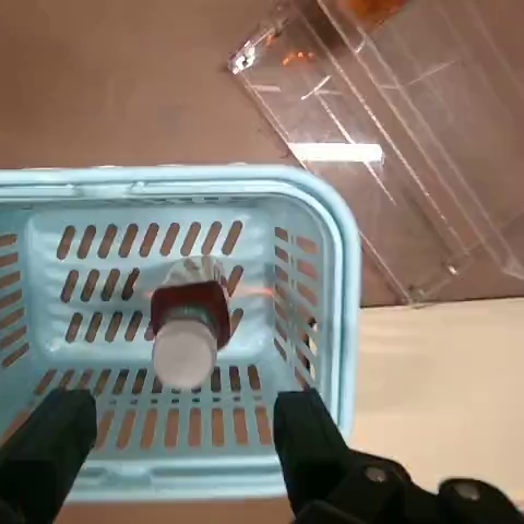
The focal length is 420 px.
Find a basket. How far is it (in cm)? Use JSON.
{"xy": [9, 281], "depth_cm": 40.9}
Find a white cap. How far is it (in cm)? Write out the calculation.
Position in the image: (183, 354)
Edge pixels: (185, 320), (185, 389)
Span in pixels = 389 − 320 = 69 px
True span ≈ 4.2 cm
Distance = focal length × true span / span in pixels = 420 × 4.2 / 69 = 25.6 cm
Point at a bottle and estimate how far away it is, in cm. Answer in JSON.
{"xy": [191, 328], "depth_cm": 26.4}
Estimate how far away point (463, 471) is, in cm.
49.9
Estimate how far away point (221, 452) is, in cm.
32.1
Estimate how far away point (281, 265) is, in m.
0.404
